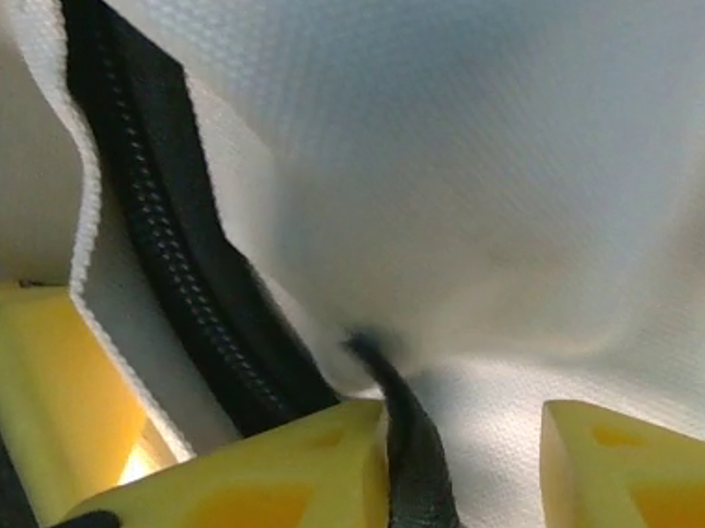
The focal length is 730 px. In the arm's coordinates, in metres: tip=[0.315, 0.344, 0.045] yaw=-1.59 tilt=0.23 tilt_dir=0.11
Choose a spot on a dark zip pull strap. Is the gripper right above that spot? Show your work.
Dark zip pull strap: at (412, 465)
Spot straight below the gripper: (467, 380)
Gap right in the picture ≈ -0.006 m
Gap up in the picture ≈ -0.001 m
Picture right, in the arm's axes = (cos(yaw), sin(yaw)) = (cos(-1.59), sin(-1.59)) = (-0.019, -1.000)
Picture up, in the arm's axes = (-sin(yaw), cos(yaw)) = (1.000, -0.019)
Move = gap right * picture right + gap up * picture up = -0.006 * (-0.019, -1.000) + (-0.001) * (1.000, -0.019) = (-0.001, 0.006) m
New position = tip + move = (0.315, 0.344) + (-0.001, 0.006) = (0.314, 0.350) m
Distance to move = sqrt((-0.001)^2 + 0.006^2) = 0.006 m
Lined up (within 0.02 m)? 0.006 < 0.02, so yes
